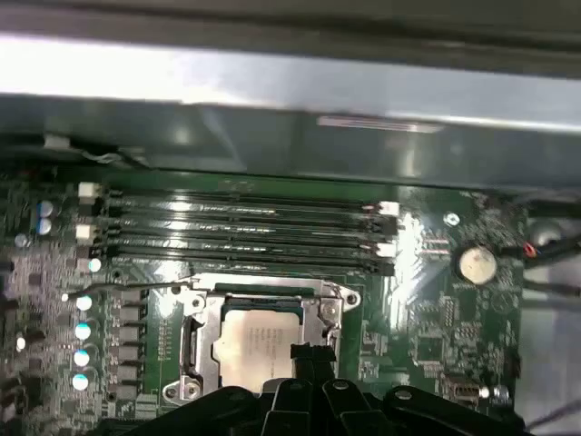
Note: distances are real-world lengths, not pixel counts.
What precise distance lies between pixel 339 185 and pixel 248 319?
85 millimetres

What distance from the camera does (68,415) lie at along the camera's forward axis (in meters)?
0.192

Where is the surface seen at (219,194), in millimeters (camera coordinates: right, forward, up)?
(-38, 191, 15)

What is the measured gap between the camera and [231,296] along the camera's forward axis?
0.189m

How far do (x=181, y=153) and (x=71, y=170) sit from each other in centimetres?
8.1

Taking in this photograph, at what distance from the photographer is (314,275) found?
194 mm

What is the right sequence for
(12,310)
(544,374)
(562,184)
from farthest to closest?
(544,374)
(12,310)
(562,184)

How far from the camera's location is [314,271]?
0.194 metres

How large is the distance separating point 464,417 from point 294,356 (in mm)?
67

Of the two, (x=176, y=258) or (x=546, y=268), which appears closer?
(x=176, y=258)

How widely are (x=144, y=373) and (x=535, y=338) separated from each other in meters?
0.229

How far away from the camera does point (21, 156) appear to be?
0.572 feet

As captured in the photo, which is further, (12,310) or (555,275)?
(555,275)

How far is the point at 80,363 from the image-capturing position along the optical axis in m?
0.184

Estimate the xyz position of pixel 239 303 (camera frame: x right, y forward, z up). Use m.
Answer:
(-0.027, 0.190, -0.043)

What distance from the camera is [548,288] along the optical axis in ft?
0.709

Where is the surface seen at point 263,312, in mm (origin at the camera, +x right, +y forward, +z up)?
(-14, 186, -47)

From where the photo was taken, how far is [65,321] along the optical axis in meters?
0.190

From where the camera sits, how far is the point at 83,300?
0.600 feet

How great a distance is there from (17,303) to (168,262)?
83mm

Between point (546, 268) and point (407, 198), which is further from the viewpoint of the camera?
point (546, 268)

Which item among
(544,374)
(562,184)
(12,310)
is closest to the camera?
(562,184)

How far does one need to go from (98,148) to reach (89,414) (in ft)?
0.470
